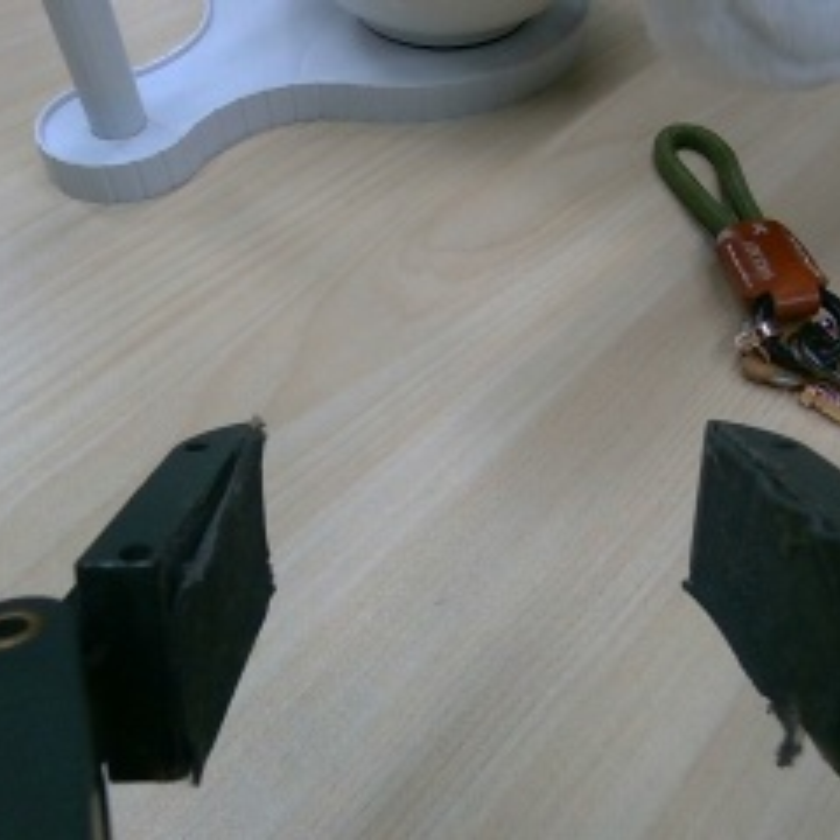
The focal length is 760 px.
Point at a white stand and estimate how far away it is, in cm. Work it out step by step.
Pixel: (281, 61)
Endpoints: (57, 101), (516, 101)
Span in pixels = 516 - 57 = 459 px
Real span ~ 17.3 cm
Depth = focal length * real span / span in pixels = 760 * 17.3 / 459 = 28.6 cm
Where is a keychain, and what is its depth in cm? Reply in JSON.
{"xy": [813, 355], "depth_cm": 21.2}
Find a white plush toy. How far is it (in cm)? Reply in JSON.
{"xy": [789, 43], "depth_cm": 19.0}
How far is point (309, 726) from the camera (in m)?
0.163
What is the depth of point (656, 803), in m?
0.155
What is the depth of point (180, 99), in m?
0.279
